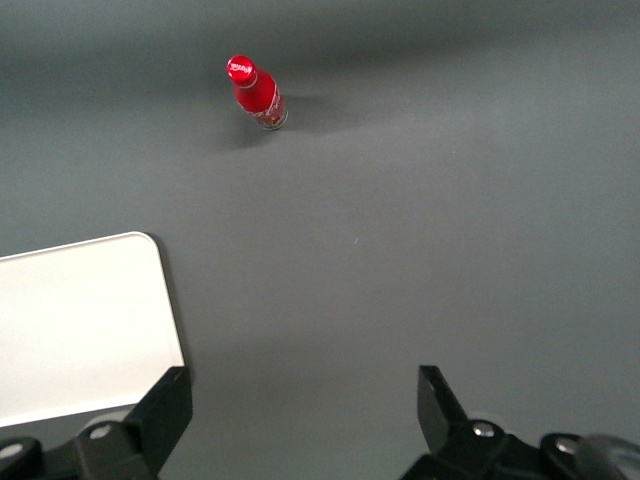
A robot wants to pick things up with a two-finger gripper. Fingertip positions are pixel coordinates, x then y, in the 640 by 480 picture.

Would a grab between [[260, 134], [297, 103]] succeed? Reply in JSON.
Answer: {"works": false, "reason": "misses"}

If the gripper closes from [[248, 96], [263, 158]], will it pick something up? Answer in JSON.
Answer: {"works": false, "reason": "misses"}

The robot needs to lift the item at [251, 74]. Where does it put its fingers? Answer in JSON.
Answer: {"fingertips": [[229, 98], [269, 70]]}

